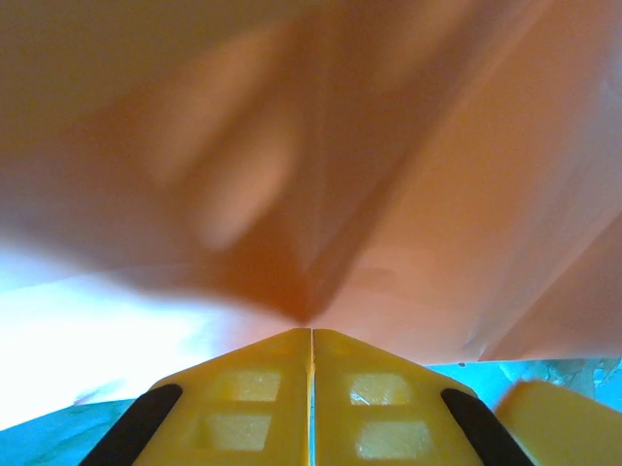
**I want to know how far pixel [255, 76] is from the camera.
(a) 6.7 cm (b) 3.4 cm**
a

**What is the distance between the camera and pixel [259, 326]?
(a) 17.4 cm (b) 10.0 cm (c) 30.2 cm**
b

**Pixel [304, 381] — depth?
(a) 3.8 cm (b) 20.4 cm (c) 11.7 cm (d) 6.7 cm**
d

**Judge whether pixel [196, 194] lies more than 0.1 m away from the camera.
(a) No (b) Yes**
a

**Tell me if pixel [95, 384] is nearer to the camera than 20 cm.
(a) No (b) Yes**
b

